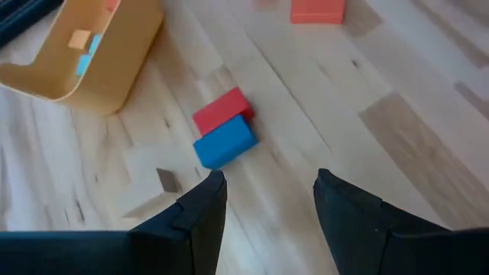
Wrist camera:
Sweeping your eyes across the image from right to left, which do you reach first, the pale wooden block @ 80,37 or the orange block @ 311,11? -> The orange block
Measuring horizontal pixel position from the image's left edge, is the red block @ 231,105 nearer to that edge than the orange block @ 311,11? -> Yes
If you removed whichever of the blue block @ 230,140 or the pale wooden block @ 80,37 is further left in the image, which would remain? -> The blue block
